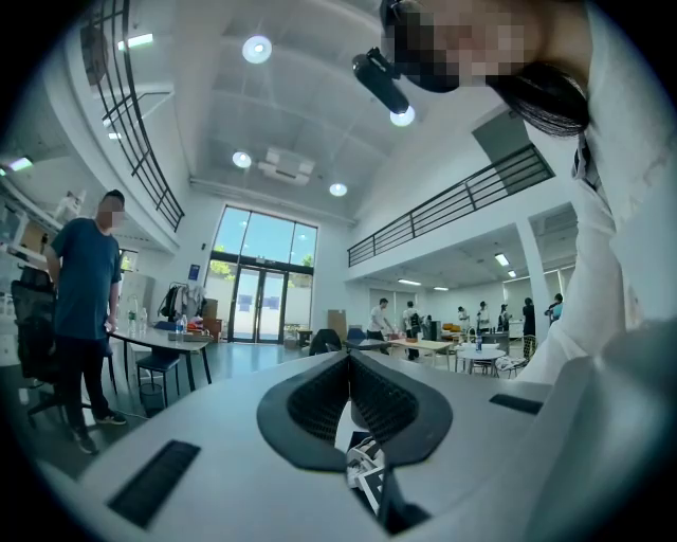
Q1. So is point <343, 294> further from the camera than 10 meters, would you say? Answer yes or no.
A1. no

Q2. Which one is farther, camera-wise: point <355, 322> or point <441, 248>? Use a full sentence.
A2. Of point <355, 322> and point <441, 248>, the camera is farther from point <355, 322>.

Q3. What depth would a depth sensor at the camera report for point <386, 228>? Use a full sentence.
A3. From the viewpoint of this photo, point <386, 228> is 4.3 meters away.

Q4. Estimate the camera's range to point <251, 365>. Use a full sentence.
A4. Measured from the camera, point <251, 365> is 2.4 meters away.

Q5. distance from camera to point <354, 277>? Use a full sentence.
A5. In this image, the depth of point <354, 277> is roughly 5.0 meters.

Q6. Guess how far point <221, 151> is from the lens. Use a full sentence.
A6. From the lens, point <221, 151> is about 3.2 meters away.

